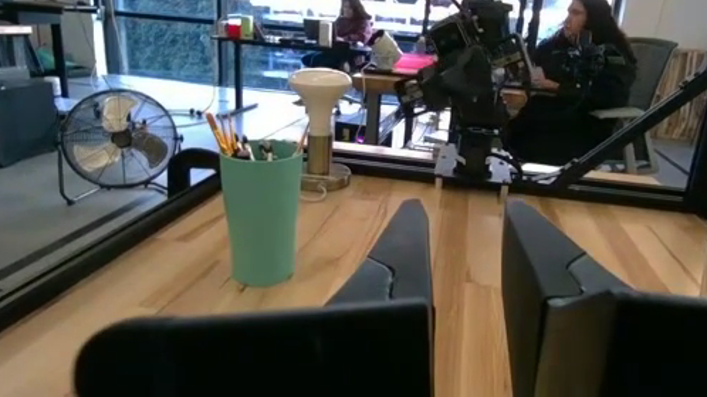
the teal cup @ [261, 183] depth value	41.7 centimeters.
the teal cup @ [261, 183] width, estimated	6.5 centimeters.
